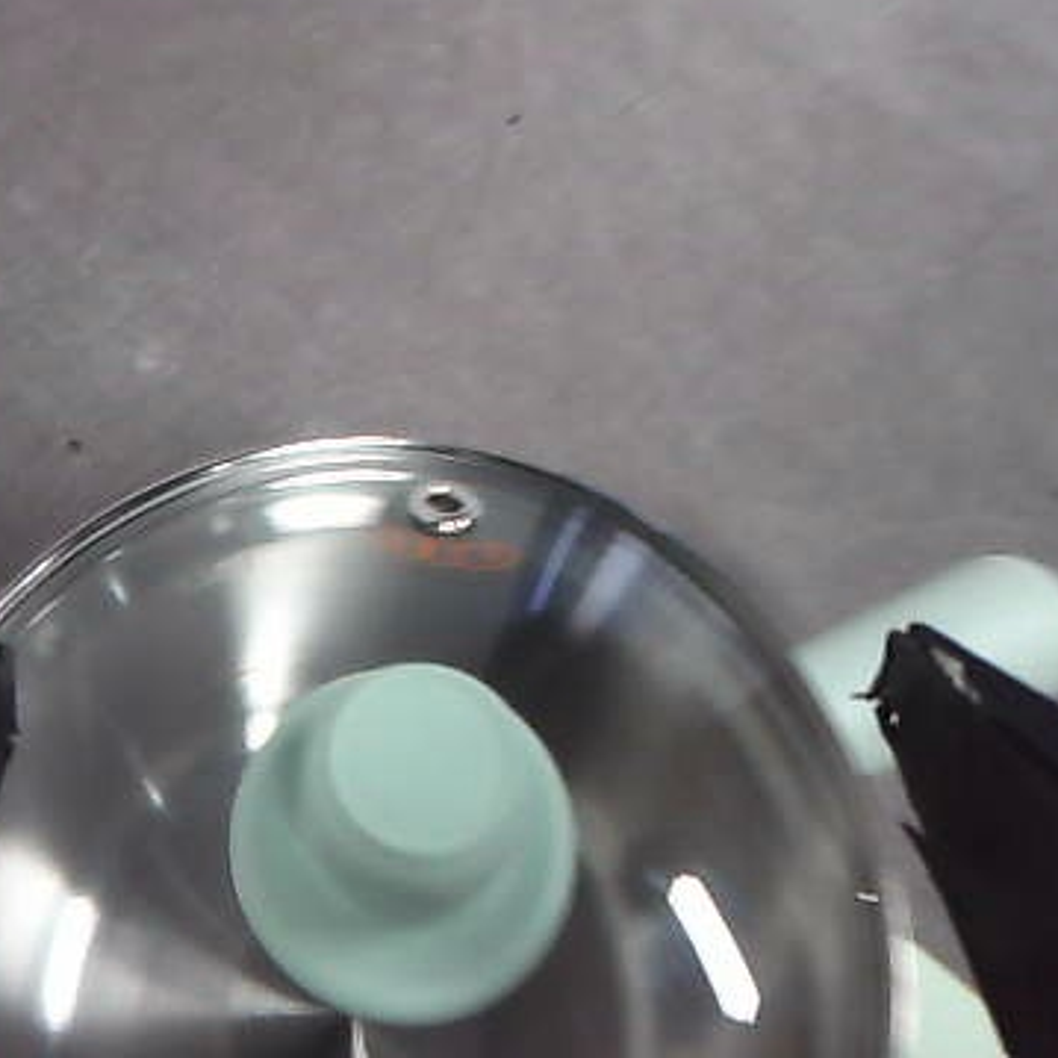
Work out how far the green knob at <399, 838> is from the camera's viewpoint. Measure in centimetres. Somewhere near 17.2 centimetres.
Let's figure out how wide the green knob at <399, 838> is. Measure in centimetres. Around 4.9 centimetres across.
